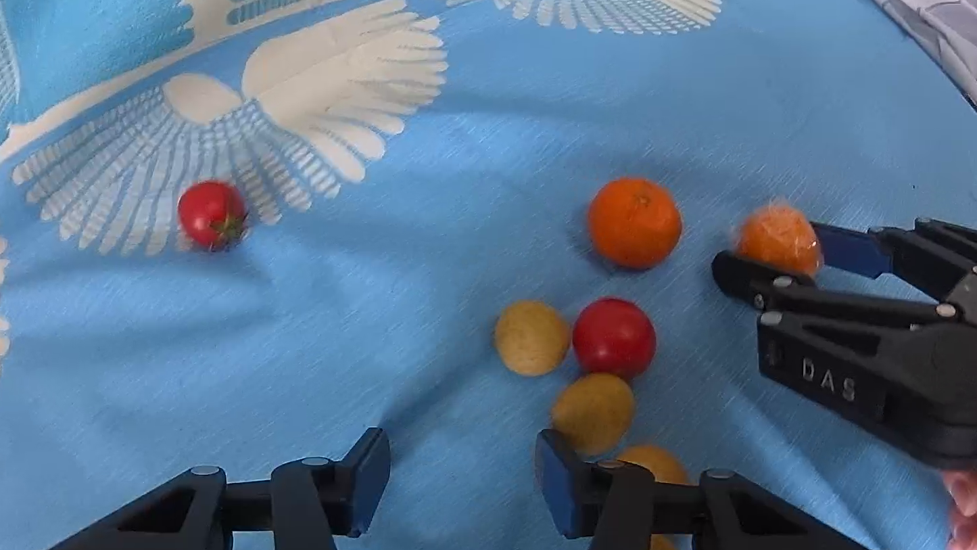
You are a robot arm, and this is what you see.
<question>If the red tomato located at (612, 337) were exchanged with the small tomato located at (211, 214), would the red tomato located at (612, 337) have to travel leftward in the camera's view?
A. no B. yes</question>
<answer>B. yes</answer>
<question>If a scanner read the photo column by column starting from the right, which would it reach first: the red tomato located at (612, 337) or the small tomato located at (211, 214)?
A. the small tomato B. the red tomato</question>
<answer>B. the red tomato</answer>
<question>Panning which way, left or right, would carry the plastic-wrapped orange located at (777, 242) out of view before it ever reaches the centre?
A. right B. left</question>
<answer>B. left</answer>
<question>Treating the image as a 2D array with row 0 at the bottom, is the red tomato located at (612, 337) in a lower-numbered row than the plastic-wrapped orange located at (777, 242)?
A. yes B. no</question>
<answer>A. yes</answer>
